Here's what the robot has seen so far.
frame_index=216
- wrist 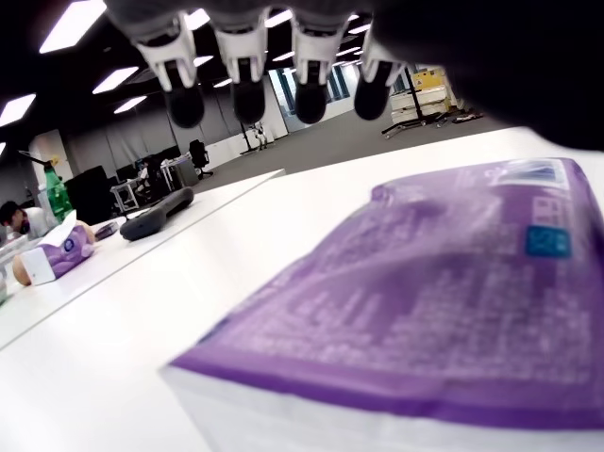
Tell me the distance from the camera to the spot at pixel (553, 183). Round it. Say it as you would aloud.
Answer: ten centimetres
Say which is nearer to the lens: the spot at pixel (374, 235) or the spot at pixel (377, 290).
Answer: the spot at pixel (377, 290)
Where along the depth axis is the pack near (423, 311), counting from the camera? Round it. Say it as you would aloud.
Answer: six centimetres
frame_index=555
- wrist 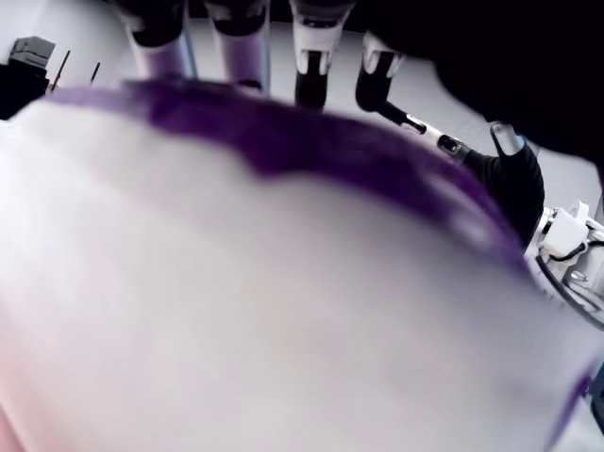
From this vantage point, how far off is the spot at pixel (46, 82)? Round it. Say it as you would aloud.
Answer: three hundred sixty-two centimetres
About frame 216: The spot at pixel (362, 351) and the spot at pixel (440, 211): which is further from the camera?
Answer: the spot at pixel (440, 211)
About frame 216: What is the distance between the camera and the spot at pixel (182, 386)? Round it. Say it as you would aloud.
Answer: eight centimetres
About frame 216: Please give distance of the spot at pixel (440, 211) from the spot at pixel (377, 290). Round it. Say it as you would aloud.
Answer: four centimetres
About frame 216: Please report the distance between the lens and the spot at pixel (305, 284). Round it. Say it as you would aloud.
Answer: ten centimetres
